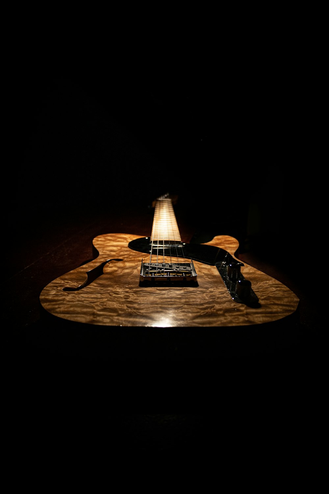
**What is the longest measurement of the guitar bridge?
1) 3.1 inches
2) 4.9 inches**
1

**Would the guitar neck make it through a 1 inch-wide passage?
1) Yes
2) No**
2

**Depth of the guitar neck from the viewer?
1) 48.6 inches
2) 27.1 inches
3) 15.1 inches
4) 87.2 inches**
2

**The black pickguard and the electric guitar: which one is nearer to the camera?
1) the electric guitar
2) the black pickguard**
1

